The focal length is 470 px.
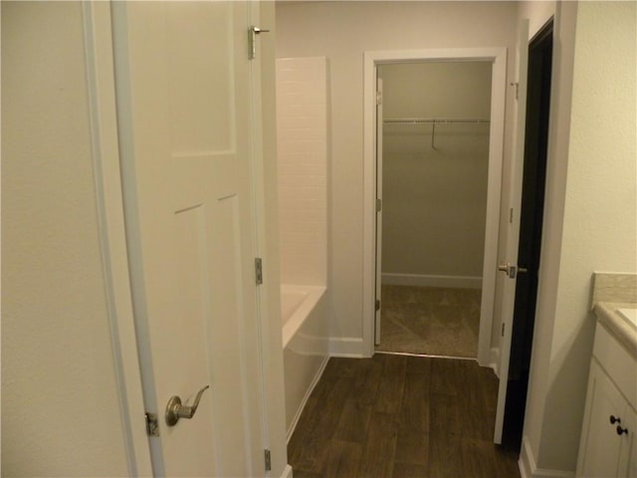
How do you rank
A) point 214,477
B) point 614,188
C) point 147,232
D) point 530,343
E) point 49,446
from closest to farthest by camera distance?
point 49,446, point 147,232, point 214,477, point 614,188, point 530,343

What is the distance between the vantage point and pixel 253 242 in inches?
61.1

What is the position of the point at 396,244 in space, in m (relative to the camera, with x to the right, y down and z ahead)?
(0.84, 0.06, 5.01)

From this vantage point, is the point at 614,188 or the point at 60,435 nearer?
the point at 60,435

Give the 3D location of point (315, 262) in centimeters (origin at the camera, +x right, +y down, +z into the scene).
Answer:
(-2, 17, 331)

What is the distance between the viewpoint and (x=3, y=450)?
664 mm

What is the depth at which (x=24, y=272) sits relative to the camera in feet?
2.22

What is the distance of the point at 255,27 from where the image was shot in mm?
1490

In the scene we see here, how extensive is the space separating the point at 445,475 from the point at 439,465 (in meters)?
0.07

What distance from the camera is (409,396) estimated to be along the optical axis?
9.39 ft

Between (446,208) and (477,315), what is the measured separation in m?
1.18

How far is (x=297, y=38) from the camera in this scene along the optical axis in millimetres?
3105

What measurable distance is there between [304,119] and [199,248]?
7.06ft

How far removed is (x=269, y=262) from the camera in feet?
5.60

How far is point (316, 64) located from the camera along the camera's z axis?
306 cm

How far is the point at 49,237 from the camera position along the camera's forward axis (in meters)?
0.71

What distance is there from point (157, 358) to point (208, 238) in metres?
0.37

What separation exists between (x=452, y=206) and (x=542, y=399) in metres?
3.07

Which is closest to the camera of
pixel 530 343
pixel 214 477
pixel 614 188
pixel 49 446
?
pixel 49 446

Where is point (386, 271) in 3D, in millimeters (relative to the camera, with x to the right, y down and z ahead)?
(741, 352, 5090)

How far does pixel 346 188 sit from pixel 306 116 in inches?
22.0

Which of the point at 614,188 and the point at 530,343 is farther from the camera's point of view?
the point at 530,343
